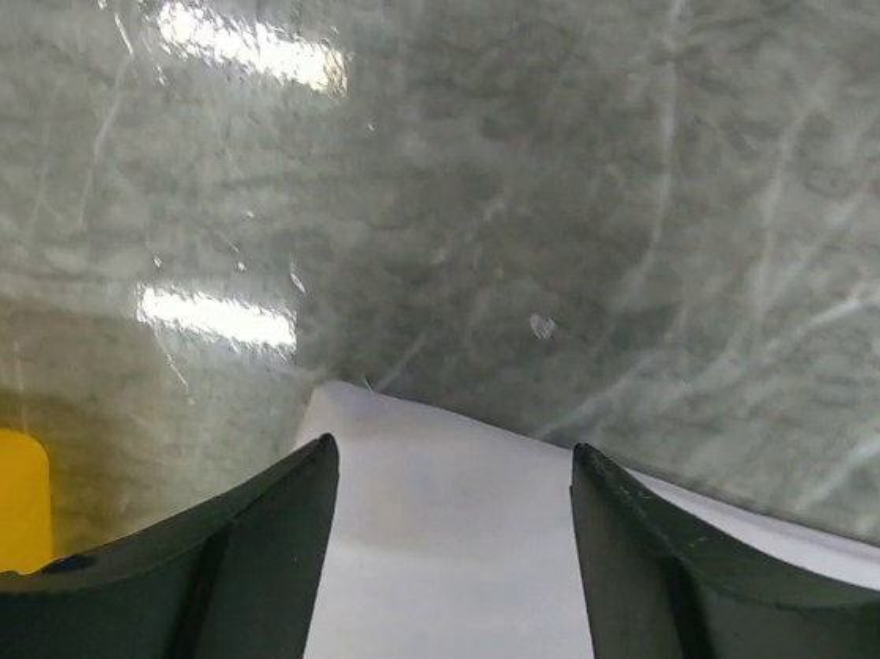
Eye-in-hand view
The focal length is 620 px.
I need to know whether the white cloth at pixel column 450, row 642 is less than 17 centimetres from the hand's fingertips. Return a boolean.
true
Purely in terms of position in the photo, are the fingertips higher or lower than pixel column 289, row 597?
higher
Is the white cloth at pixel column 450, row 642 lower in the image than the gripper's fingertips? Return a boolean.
true
